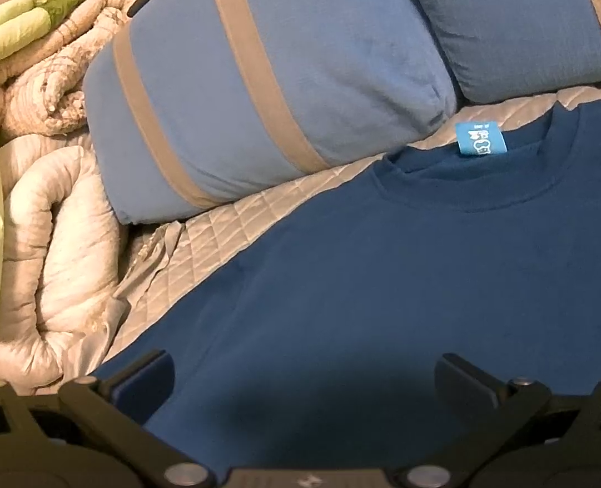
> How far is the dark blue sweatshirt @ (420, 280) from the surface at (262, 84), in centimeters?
29.1cm
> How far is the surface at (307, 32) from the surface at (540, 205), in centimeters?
28.1cm
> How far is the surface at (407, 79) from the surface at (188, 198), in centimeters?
35.2cm
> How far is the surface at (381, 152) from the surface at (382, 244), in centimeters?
17.4cm
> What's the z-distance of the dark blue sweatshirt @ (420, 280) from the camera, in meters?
0.243m
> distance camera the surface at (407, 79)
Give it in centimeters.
35.6cm
